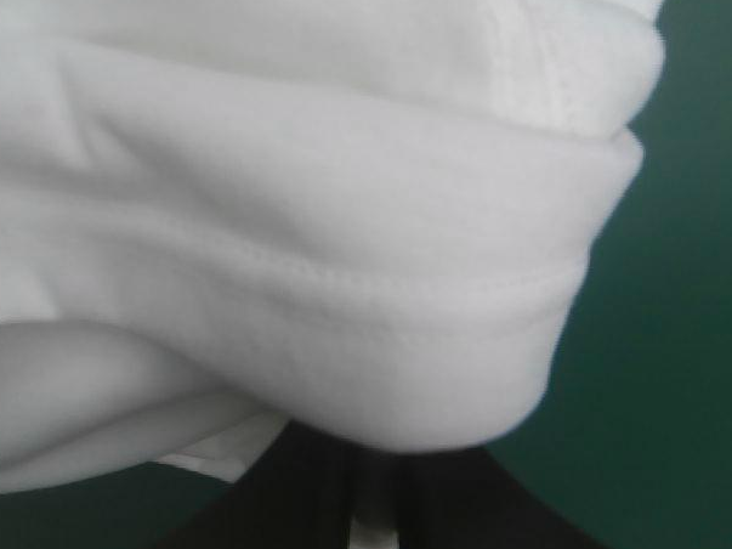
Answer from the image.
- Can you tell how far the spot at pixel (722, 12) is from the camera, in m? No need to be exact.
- 0.13 meters
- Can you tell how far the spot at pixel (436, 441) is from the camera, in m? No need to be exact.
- 0.09 meters
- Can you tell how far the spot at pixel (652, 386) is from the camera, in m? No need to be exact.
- 0.18 meters
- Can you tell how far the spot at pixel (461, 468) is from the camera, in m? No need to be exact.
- 0.08 meters
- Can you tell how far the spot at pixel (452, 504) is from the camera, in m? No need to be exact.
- 0.07 meters
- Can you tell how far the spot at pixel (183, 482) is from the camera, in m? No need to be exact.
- 0.17 meters
